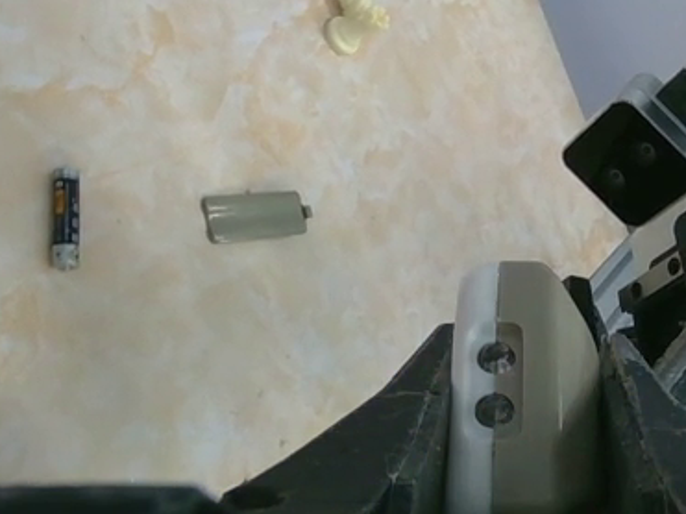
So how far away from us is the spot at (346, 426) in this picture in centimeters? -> approx. 10.0cm
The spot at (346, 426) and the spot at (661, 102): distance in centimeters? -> approx. 20.4cm
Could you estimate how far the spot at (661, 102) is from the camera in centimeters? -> approx. 25.7cm
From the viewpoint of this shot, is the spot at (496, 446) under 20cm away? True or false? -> true
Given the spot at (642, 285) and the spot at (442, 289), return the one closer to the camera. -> the spot at (642, 285)
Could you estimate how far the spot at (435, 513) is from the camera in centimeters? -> approx. 9.4cm
